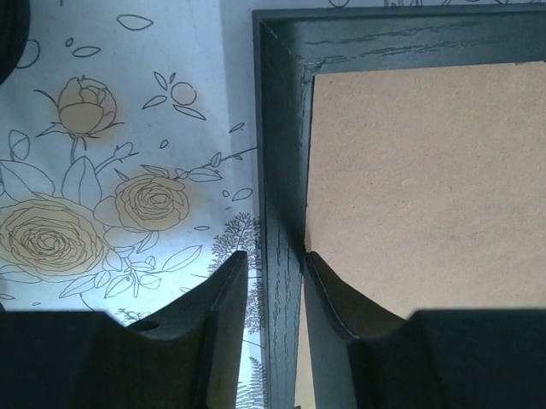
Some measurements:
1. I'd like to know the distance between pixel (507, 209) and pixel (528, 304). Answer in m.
0.092 m
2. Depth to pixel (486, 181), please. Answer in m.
0.155 m
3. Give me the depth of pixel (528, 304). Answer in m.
0.219 m
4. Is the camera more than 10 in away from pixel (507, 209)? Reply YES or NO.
NO
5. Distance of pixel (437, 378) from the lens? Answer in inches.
1.3 in
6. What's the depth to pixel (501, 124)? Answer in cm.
14.0 cm
